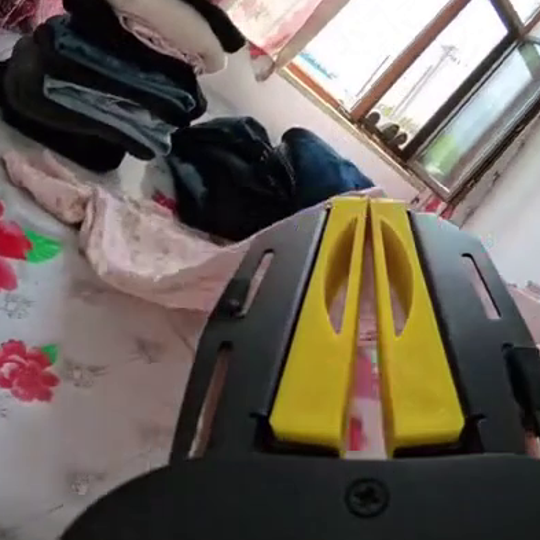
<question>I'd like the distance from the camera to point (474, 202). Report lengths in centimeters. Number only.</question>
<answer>266.3</answer>
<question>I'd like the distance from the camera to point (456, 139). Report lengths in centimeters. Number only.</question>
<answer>273.6</answer>
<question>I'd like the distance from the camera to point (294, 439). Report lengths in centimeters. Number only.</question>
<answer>6.8</answer>
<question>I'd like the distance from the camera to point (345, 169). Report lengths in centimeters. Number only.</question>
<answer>113.3</answer>
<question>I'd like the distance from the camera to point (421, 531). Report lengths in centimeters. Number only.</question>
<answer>4.6</answer>
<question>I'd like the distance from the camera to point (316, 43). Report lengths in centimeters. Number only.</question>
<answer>218.7</answer>
